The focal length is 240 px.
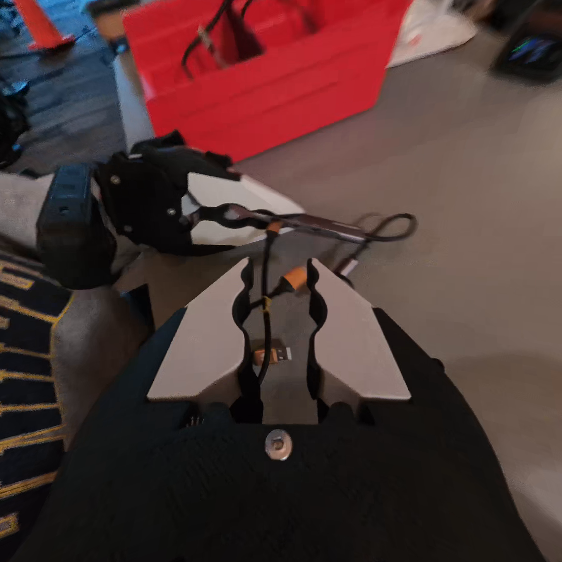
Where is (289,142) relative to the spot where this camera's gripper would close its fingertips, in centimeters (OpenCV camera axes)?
(1.2, -17.6, 16.8)

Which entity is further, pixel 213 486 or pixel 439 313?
pixel 439 313

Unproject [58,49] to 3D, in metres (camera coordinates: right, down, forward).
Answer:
(-2.221, -2.309, 2.356)

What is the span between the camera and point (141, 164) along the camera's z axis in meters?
0.173

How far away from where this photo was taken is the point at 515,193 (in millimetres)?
248

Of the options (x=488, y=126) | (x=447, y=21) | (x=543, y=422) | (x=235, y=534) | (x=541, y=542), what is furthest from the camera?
(x=447, y=21)

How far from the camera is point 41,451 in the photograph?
164mm

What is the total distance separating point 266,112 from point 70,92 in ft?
9.123

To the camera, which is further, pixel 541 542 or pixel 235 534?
pixel 541 542

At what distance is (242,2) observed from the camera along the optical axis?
326 mm

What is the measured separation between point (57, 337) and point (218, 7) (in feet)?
1.482

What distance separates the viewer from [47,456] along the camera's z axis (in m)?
0.166

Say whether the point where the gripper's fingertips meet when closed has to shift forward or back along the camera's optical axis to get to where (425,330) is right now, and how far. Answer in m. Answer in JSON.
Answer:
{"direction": "forward", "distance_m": 0.053}

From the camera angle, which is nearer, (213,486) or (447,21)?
(213,486)

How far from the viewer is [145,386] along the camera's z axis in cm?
6.6

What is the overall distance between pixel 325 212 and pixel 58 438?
0.307 m

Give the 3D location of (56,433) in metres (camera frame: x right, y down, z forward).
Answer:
(-0.168, 0.114, 0.177)

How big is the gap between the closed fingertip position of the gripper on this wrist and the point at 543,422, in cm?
22.4

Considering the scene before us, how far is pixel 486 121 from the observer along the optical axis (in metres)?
0.292

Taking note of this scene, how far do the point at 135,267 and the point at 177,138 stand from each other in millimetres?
213

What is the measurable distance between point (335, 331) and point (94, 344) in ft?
0.880

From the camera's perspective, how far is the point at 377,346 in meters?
0.078

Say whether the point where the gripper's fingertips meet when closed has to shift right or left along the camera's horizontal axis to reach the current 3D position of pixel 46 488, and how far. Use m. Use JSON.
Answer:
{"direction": "left", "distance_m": 0.157}

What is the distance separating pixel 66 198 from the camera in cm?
13.7

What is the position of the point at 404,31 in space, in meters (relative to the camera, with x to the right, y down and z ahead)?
(0.197, -0.399, 0.377)

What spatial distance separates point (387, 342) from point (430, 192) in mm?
254

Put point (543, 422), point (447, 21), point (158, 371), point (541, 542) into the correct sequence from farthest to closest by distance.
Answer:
point (447, 21)
point (543, 422)
point (541, 542)
point (158, 371)
